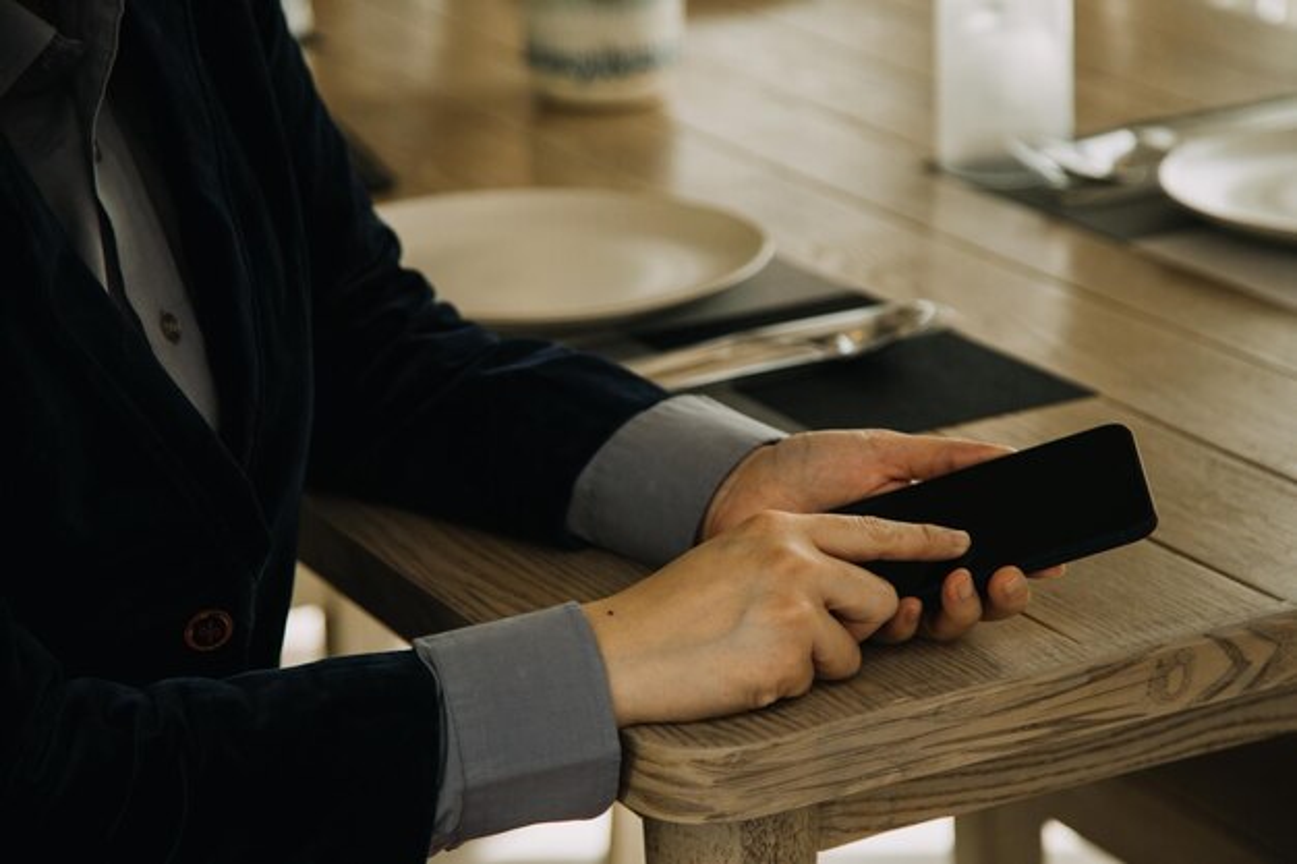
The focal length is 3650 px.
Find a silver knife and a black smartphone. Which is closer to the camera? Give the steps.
Silver knife: at (790, 342), depth ~ 209.7 cm
Black smartphone: at (1026, 510), depth ~ 171.3 cm
Depths: 171.3 < 209.7
Answer: black smartphone
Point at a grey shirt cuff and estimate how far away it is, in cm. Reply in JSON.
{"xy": [523, 724], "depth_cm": 164.8}
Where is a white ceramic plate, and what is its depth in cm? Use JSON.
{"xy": [570, 251], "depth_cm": 231.5}
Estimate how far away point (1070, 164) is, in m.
2.42
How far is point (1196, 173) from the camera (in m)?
2.35
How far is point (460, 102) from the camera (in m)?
2.78
